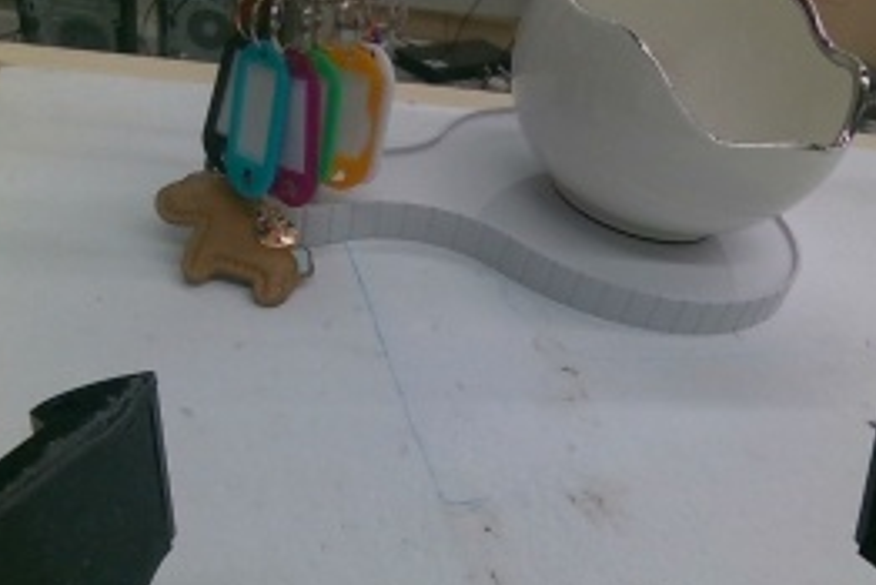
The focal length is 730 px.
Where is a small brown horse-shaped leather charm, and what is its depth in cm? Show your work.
Position in the image: (235, 242)
Opposite edges: (186, 275), (258, 215)
Span in the image = √((258 - 186)² + (275 - 215)²) = 94 px
True span ≈ 3.2 cm
Depth = focal length × true span / span in the image = 730 × 3.2 / 94 = 24.9 cm
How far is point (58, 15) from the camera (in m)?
1.245
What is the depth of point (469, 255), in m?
0.284
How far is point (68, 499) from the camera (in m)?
0.066
